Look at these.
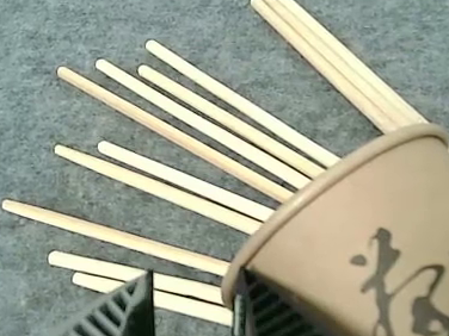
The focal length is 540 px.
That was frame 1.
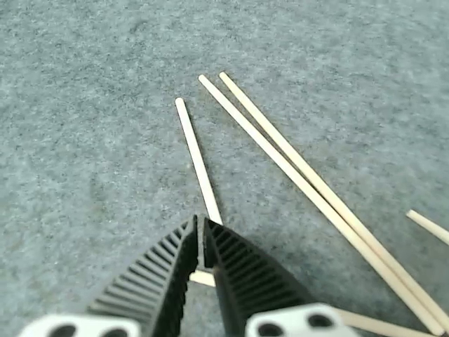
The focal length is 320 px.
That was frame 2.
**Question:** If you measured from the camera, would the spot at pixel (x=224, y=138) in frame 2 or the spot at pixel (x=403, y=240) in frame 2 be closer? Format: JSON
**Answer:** {"estimate": "spot at pixel (x=403, y=240) in frame 2"}

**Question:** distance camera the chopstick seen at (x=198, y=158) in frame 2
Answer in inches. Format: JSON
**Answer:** {"estimate_in": 7.5}

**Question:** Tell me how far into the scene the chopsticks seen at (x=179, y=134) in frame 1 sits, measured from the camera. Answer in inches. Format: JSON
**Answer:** {"estimate_in": 8.8}

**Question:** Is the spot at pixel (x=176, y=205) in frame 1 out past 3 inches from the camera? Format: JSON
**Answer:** {"estimate": true}

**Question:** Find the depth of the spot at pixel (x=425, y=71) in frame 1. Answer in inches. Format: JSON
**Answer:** {"estimate_in": 9.0}

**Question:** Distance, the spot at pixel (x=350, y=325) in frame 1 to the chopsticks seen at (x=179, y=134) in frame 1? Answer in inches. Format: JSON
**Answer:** {"estimate_in": 5.1}

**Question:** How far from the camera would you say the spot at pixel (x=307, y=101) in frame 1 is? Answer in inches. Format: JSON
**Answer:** {"estimate_in": 8.9}

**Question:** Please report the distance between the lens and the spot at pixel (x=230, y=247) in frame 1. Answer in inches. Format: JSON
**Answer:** {"estimate_in": 7.6}

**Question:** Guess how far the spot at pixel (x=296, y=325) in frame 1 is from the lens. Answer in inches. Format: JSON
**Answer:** {"estimate_in": 4.1}

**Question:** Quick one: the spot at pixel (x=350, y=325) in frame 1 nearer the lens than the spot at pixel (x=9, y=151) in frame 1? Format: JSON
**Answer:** {"estimate": true}

